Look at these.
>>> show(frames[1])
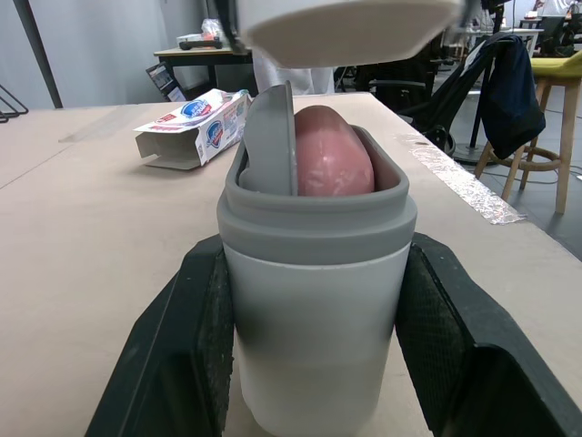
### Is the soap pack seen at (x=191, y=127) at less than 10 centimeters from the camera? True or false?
false

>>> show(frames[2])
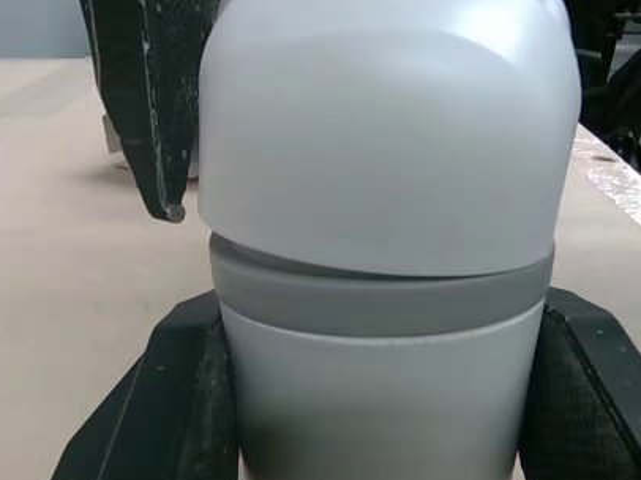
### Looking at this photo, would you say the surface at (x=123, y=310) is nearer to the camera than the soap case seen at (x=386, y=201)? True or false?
false

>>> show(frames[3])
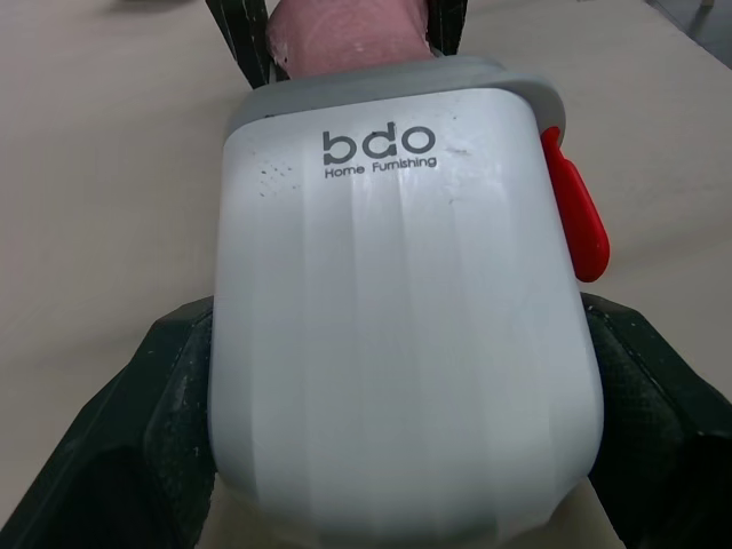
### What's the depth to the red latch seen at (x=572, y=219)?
8.2 centimeters

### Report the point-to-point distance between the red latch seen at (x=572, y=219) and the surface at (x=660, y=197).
7.3 centimeters

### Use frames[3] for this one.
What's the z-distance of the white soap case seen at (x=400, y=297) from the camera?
6.4 centimeters

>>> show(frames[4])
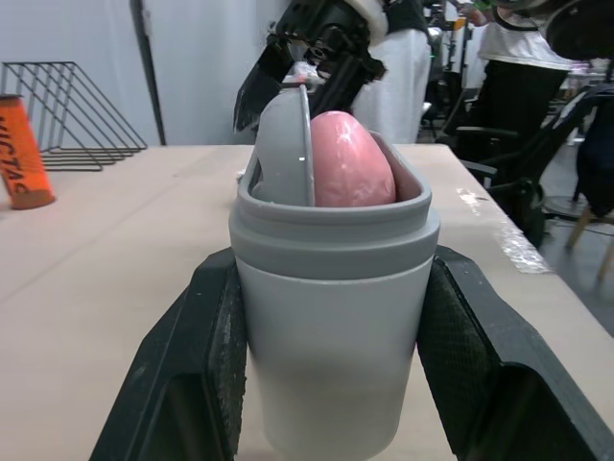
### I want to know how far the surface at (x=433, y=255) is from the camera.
7.5 centimeters

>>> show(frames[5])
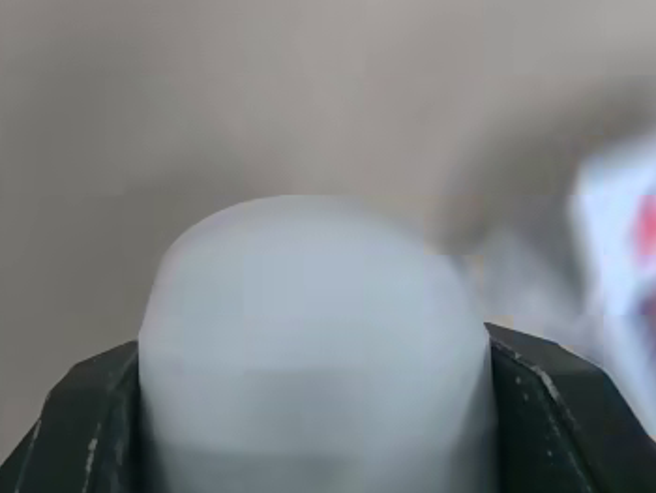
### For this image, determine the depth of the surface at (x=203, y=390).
7.4 centimeters

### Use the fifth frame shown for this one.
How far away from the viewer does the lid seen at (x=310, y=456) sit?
7.2 centimeters

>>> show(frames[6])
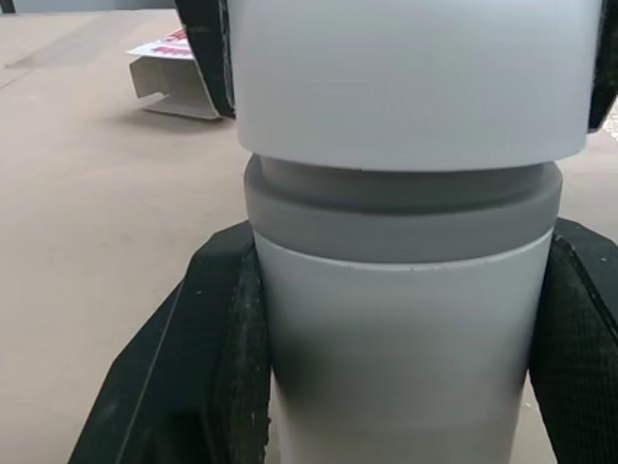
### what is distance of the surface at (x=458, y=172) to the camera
5.9 centimeters

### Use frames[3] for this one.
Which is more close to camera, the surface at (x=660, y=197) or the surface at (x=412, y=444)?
the surface at (x=412, y=444)

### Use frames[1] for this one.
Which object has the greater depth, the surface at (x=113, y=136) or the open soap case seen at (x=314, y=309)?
the surface at (x=113, y=136)

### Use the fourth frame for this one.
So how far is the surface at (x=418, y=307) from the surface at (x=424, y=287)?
0.4 centimeters

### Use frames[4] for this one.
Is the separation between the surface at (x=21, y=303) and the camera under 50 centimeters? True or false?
true

